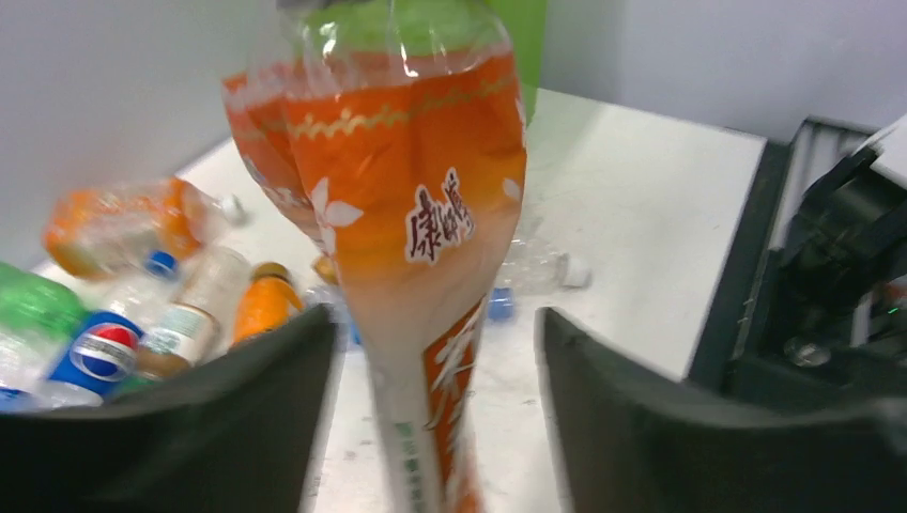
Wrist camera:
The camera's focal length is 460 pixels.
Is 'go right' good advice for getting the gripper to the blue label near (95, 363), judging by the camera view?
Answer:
no
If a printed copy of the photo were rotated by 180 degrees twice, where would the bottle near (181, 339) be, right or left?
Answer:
left
